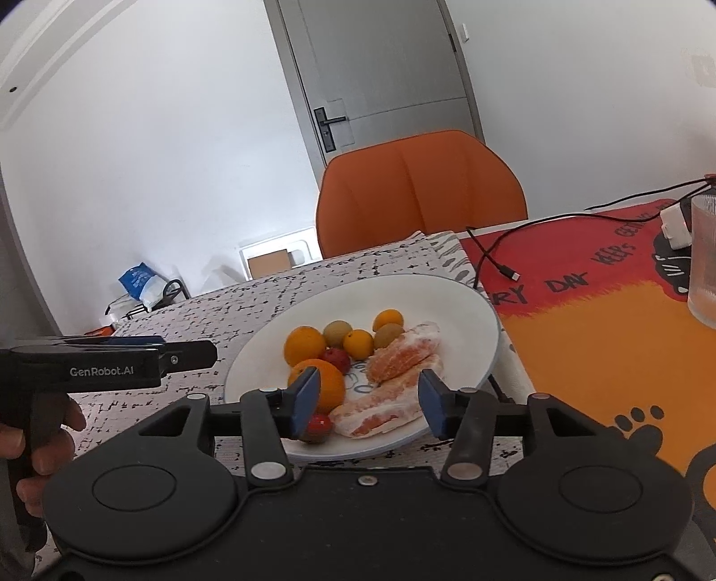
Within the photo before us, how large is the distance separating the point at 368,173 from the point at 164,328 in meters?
0.525

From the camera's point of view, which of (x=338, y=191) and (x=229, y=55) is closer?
(x=338, y=191)

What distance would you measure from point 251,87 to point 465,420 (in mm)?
1786

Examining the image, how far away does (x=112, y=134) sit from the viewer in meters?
1.390

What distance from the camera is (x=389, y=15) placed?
1.206 m

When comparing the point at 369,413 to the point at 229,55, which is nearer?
the point at 369,413

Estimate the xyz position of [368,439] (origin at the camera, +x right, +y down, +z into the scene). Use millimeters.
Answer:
(0, 83, 180)

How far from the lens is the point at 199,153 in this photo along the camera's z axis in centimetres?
150.5

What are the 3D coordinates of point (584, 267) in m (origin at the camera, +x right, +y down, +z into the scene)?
(0.237, -0.030, 0.311)

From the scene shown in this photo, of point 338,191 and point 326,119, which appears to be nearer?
point 338,191

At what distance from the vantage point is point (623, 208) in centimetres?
42.4

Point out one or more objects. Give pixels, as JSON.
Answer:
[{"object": "black cable", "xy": [492, 259]}]

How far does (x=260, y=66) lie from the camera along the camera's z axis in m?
1.319

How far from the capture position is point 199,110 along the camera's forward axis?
1400 mm

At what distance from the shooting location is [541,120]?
2.889 feet

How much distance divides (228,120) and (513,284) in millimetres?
1667

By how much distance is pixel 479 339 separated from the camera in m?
0.212

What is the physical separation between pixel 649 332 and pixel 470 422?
238 millimetres
